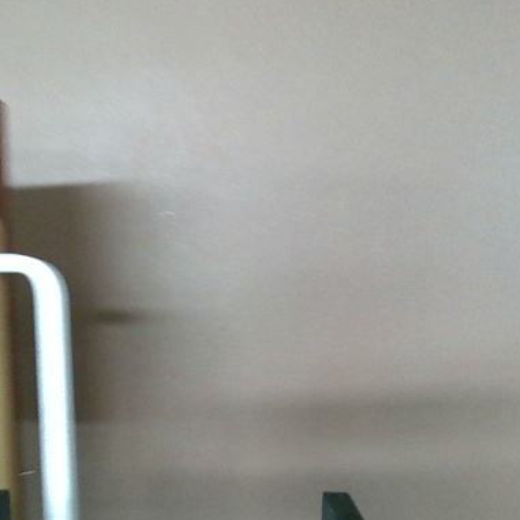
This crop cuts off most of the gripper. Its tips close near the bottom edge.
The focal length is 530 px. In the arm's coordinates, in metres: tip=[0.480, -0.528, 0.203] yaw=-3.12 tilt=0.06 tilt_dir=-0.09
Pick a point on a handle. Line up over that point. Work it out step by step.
Handle: at (62, 438)
Going straight down, the gripper lands at: (206, 368)
Offset right in the image ≈ -0.056 m
Offset up in the image ≈ -0.002 m
Image right, in the arm's axes = (cos(yaw), sin(yaw)) = (cos(-3.12), sin(-3.12)) = (-1.000, -0.022)
Image up, in the arm's axes = (-sin(yaw), cos(yaw)) = (0.022, -1.000)
Move = offset right × image right + offset up × image up = -0.056 × (-1.000, -0.022) + (-0.002) × (0.022, -1.000) = (0.056, 0.003) m
Target = tip + move = (0.480, -0.528) + (0.056, 0.003) = (0.536, -0.525) m
Length of the move = √(0.056² + 0.003²) = 0.056 m
Lined up before the move (within 0.02 m)? 0.056 ≥ 0.02, so no
